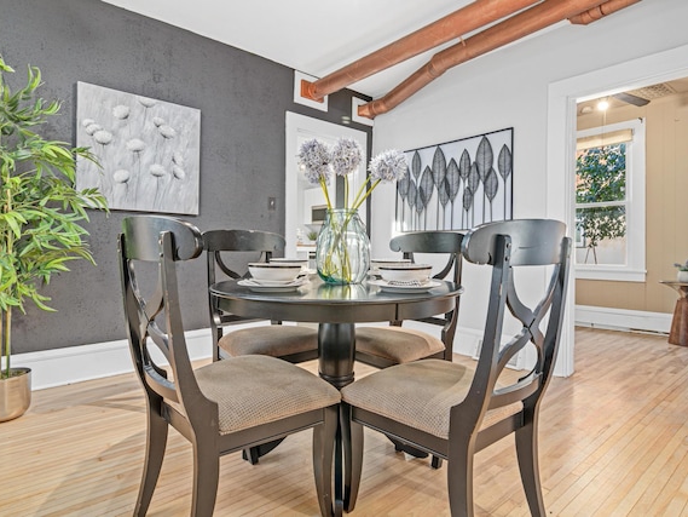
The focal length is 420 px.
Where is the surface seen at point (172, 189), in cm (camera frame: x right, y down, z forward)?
(-131, -53, 320)

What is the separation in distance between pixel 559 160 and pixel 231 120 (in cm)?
262

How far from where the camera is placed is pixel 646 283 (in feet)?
16.1

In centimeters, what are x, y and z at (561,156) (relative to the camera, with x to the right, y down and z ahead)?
(160, -75, 312)

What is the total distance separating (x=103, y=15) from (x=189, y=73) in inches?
25.5

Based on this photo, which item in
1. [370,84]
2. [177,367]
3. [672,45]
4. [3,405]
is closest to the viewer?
[177,367]

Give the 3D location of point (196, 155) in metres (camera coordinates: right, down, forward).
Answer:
(-1.17, -0.82, 3.33)

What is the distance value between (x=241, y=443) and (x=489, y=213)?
9.96ft

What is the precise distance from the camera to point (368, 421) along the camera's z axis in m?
1.32

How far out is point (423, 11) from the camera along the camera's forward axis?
116 inches

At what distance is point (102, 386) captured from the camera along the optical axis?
273cm

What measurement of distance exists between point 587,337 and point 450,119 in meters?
2.79

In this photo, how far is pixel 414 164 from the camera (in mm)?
4215

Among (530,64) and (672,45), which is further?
(530,64)

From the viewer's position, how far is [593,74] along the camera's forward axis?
300 centimetres

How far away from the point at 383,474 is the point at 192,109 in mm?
2925

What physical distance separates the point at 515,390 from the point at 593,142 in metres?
5.20

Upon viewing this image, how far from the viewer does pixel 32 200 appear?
2289 millimetres

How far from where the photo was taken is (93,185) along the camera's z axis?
2819 mm

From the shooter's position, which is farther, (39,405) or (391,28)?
(391,28)

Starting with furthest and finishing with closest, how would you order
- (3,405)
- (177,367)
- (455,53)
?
(455,53)
(3,405)
(177,367)

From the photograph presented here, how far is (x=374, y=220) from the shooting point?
468 centimetres

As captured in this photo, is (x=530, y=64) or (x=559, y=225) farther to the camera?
(x=530, y=64)
